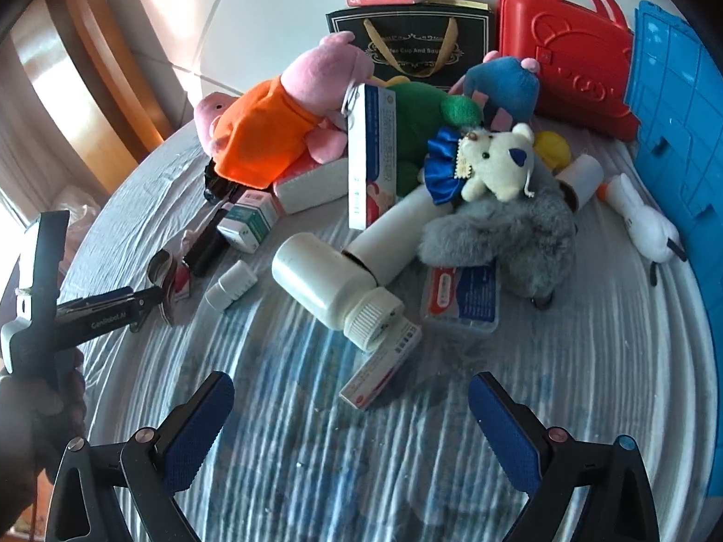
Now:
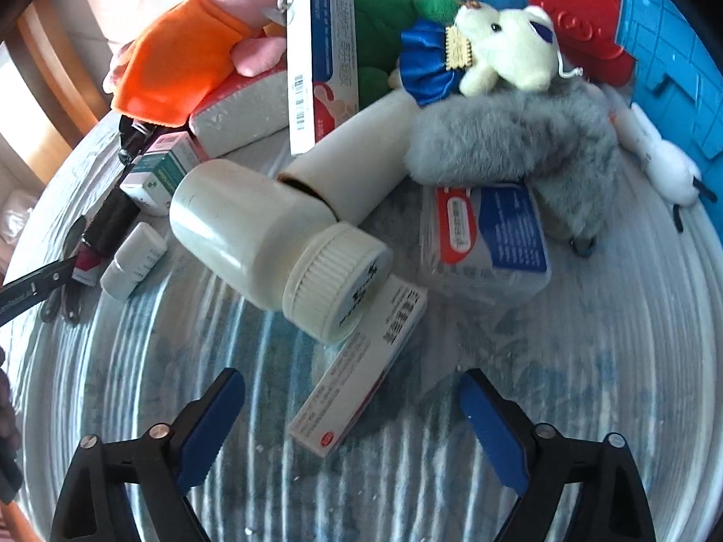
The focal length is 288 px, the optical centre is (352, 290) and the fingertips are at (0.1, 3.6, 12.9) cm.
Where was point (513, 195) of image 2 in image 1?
[484, 271]
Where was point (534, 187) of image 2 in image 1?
[503, 263]
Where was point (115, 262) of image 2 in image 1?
[219, 285]
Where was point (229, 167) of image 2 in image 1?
[314, 242]
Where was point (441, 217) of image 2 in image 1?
[434, 286]
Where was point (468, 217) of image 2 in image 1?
[450, 287]
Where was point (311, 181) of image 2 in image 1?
[363, 259]
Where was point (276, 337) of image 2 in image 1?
[334, 345]
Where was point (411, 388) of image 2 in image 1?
[409, 381]
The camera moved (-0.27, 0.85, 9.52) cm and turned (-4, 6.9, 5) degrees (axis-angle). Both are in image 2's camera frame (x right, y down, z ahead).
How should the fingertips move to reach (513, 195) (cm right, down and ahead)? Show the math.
Match in image 1: (484, 271)
Lens distortion: too large to triangulate
Depth ≈ 11.3 cm
Right of the camera ≈ 7.5 cm
Down from the camera ≈ -4.4 cm
From the fingertips = (right, down, depth) − fingertips = (7.5, -4.4, 11.3) − (0.1, 3.6, 12.9) = (7.4, -8.0, -1.6) cm
Would the fingertips close on that exact spot? no
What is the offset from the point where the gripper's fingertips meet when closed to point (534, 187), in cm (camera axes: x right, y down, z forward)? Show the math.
Match in image 1: (503, 263)
Lens distortion: too large to triangulate
Depth ≈ 11.7 cm
Right of the camera ≈ 9.2 cm
Down from the camera ≈ -5.2 cm
From the fingertips = (right, down, depth) − fingertips = (9.2, -5.2, 11.7) − (0.1, 3.6, 12.9) = (9.1, -8.8, -1.2) cm
Would the fingertips close on that exact spot? no
